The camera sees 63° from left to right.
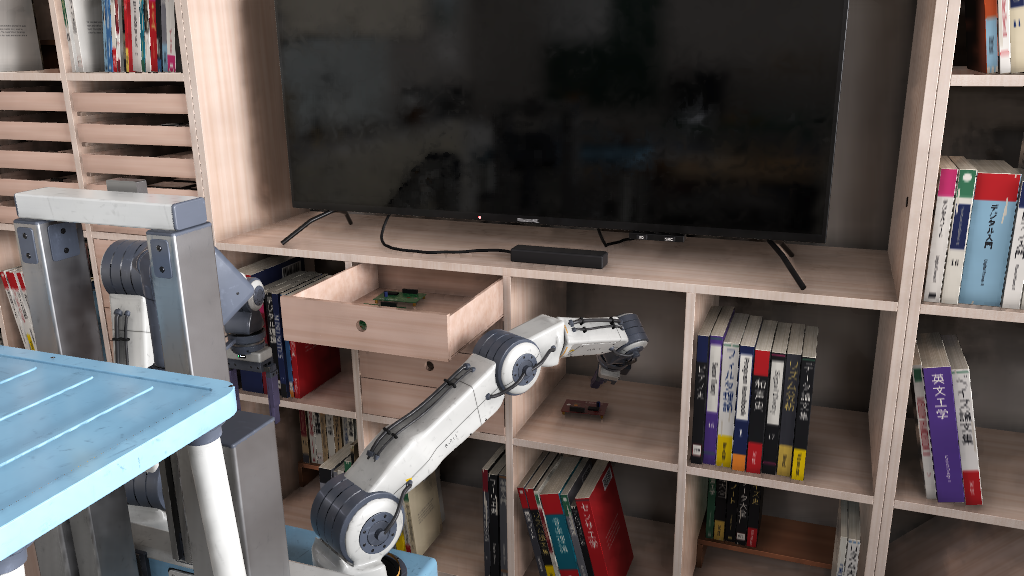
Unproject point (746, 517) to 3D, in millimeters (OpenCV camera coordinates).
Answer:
(485, 475, 1726)

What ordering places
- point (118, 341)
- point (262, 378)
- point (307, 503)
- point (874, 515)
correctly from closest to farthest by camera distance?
point (118, 341)
point (874, 515)
point (262, 378)
point (307, 503)

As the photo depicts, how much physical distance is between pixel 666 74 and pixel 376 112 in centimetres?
57.8

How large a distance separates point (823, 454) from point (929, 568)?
32.0 cm

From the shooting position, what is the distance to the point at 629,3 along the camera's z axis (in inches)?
56.11

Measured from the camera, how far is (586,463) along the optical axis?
5.789 ft

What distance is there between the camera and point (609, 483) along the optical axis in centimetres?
174.5

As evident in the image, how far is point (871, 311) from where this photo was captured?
66.24 inches

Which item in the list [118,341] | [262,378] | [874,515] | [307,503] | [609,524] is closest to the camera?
[118,341]

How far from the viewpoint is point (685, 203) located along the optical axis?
1484 millimetres

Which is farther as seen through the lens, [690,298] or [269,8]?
[269,8]

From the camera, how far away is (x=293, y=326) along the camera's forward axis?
1.447m

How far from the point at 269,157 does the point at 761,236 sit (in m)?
1.107

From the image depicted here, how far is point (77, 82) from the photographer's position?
1.812 meters

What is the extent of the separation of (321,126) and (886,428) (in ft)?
3.934

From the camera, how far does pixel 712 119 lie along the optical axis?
142.9 centimetres

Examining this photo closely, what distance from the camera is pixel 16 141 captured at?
6.753ft

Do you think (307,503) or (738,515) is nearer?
(738,515)

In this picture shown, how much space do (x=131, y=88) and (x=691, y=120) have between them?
130.7 centimetres

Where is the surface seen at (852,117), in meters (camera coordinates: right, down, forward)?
(0.652, -0.327, 1.598)

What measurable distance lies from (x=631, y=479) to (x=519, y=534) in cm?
37.5

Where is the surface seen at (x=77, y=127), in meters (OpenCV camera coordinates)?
(-0.946, -0.350, 1.817)

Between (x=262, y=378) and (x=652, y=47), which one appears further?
(x=262, y=378)
